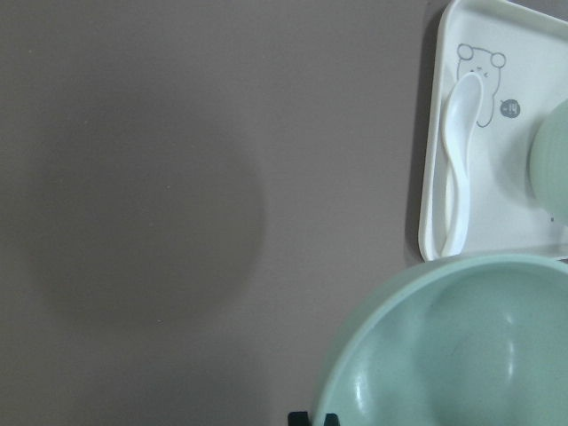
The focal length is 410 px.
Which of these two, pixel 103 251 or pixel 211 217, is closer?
pixel 103 251

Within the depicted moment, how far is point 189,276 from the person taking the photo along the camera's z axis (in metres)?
0.251

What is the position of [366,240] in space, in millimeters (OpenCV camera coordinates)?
(62, 19, 313)

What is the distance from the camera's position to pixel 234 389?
0.908 feet

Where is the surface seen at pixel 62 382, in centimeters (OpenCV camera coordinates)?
(-12.2, 9.2, 22.6)

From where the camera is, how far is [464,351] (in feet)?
0.633

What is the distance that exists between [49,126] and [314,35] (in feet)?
0.548

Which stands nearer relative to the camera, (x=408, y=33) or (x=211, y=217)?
(x=211, y=217)

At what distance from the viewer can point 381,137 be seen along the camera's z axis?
0.305 m

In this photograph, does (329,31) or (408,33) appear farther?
(408,33)

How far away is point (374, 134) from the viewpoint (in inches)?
11.87

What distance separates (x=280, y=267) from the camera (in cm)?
28.0

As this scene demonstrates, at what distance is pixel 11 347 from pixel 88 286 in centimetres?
4.7

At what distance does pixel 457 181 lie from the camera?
325 mm

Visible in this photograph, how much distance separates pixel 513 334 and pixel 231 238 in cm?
16.1

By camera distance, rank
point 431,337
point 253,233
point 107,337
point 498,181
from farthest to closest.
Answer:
1. point 498,181
2. point 253,233
3. point 107,337
4. point 431,337

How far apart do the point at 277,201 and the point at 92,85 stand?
0.126m

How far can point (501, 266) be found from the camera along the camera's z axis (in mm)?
179

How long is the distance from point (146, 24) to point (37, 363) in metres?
0.190

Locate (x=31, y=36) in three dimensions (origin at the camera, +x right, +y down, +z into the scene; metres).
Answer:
(-0.122, -0.086, 0.198)

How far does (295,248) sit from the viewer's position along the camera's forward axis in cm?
28.4

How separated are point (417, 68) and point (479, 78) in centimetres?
4.8

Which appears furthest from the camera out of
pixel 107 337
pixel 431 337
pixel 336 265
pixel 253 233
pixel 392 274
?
pixel 392 274
